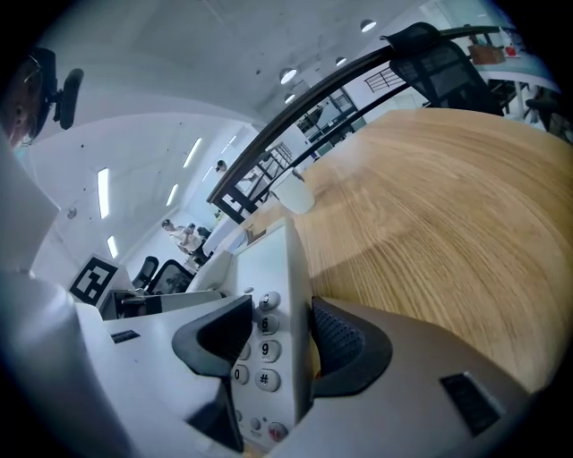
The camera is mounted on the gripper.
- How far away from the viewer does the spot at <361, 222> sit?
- About 7.0 in from the camera.
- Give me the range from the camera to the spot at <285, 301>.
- Looks like 3.6 in.
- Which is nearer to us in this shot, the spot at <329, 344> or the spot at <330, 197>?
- It's the spot at <329, 344>.
